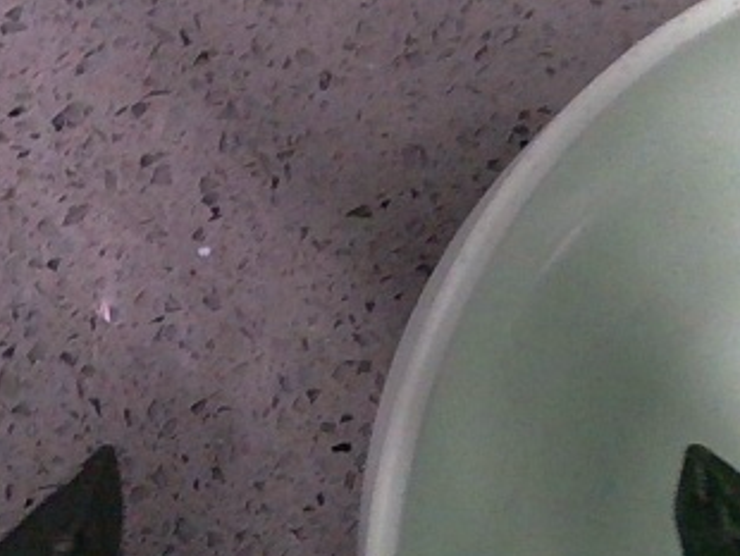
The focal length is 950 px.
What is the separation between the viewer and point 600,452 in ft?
0.463

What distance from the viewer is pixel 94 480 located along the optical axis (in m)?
0.090

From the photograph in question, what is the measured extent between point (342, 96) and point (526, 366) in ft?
0.154

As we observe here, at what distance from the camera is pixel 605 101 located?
8.6cm

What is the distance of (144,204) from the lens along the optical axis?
5.16 inches

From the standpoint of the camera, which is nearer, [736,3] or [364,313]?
[736,3]

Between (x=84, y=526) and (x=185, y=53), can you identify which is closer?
(x=84, y=526)

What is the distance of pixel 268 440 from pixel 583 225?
0.054m

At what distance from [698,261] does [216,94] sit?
7.4cm

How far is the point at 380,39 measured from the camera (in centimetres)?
13.9

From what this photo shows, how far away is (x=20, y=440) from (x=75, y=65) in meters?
0.052

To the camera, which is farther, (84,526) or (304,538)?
(304,538)

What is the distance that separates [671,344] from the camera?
0.474 ft

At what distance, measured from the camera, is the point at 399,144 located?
0.140 metres

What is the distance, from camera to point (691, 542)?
101 millimetres

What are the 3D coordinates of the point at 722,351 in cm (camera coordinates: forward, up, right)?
(14.7, -1.1, 5.3)

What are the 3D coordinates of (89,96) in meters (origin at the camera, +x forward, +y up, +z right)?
(0.129, 0.025, -0.039)

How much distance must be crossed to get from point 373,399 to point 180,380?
2.8 centimetres

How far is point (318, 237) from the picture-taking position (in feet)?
0.449

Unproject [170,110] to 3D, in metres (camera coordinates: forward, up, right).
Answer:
(0.132, 0.024, -0.028)
